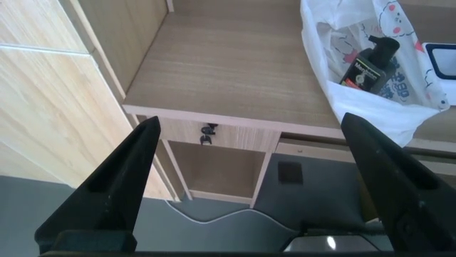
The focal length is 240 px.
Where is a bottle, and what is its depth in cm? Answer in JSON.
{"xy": [371, 71], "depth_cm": 38.5}
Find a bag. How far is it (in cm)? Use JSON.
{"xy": [340, 21], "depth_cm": 53.8}
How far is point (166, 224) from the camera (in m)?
0.996
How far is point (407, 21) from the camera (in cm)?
41.4
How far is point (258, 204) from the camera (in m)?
1.047
